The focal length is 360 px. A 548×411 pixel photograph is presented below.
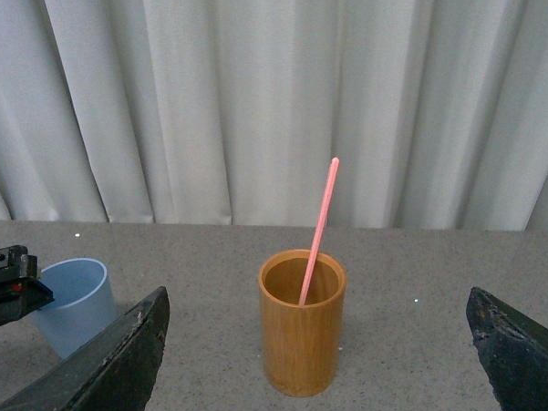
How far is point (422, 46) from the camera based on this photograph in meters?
0.525

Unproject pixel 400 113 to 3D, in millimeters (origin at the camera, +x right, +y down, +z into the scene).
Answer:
(190, -138, 543)

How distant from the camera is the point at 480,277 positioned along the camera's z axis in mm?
521

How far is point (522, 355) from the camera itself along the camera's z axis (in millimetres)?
78

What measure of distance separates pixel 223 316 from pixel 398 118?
0.381 m

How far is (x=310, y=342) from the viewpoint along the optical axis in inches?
12.75

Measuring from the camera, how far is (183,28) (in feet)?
1.596

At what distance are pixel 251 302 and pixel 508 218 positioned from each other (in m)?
0.485

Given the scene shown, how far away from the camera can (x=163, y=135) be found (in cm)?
56.1

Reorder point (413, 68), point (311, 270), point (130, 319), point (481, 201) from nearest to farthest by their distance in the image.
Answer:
1. point (130, 319)
2. point (311, 270)
3. point (413, 68)
4. point (481, 201)

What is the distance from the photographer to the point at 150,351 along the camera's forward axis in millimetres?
87

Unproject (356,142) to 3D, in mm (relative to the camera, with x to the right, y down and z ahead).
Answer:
(134, -103, 593)

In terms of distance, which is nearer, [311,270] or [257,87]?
[311,270]

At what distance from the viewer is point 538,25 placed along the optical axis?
1.676 feet

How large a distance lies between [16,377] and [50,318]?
11.5cm

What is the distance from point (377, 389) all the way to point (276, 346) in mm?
125

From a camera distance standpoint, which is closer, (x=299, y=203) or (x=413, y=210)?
(x=299, y=203)

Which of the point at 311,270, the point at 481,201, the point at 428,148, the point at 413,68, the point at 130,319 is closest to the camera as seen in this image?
the point at 130,319

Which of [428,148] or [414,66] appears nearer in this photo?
[414,66]

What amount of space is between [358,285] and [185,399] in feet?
0.881

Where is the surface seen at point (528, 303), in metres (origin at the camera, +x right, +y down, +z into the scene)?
(0.342, 0.132, 0.473)

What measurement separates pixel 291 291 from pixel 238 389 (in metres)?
0.116

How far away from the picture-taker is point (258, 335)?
43.4cm
